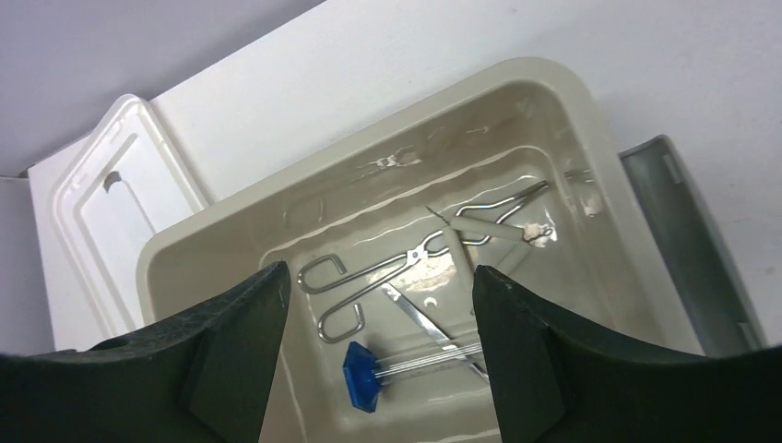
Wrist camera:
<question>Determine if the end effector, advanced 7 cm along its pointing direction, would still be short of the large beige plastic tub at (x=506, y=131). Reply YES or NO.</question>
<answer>YES.</answer>
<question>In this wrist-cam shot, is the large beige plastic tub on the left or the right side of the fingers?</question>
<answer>Pretty sure it's right.</answer>
